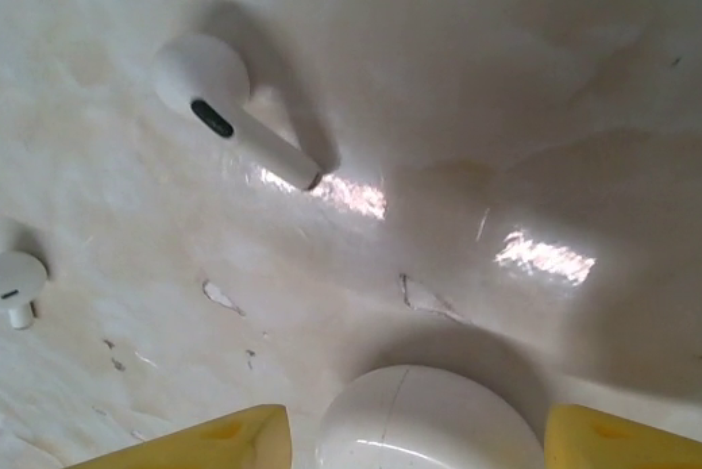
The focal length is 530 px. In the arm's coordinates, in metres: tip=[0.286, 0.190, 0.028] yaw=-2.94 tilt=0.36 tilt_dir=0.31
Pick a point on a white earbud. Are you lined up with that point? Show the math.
White earbud: at (14, 275)
Where the gripper would land: (426, 414)
Error right in the picture: about -0.114 m
Error up in the picture: about 0.001 m
Picture right, in the arm's axes = (cos(yaw), sin(yaw)) = (cos(-2.94), sin(-2.94)) = (-0.980, -0.200)
Picture up, in the arm's axes = (-sin(yaw), cos(yaw)) = (0.200, -0.980)
Move = error right * picture right + error up * picture up = -0.114 * (-0.980, -0.200) + 0.001 * (0.200, -0.980) = (0.112, 0.022) m
Target = tip + move = (0.286, 0.190) + (0.112, 0.022) = (0.398, 0.212) m
Length of the move = sqrt(0.112^2 + 0.022^2) = 0.114 m
Lined up (within 0.02 m)? 0.114 >= 0.02, so no
